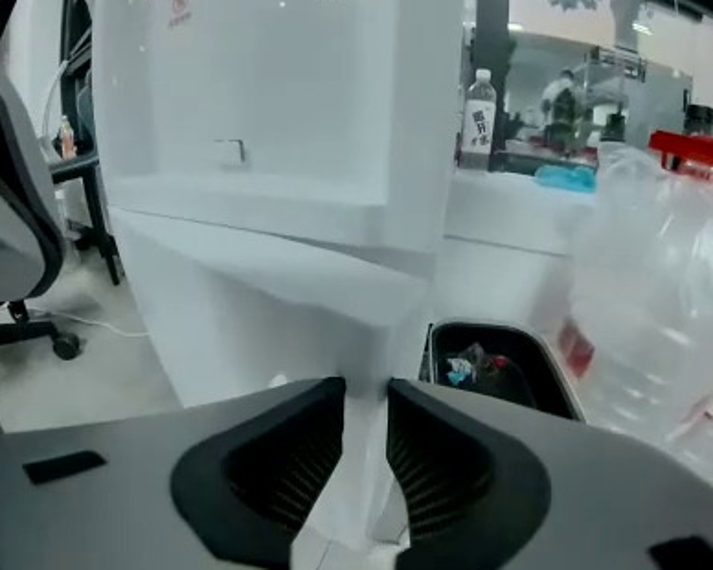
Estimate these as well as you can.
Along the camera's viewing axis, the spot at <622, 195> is 23.9 cm out.
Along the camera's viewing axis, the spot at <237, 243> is 14.9 cm out.
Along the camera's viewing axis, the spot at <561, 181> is 49.4 cm out.
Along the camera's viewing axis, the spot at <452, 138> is 9.9 cm out.
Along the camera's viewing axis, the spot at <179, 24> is 13.1 cm out.
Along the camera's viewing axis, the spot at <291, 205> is 13.2 cm out.
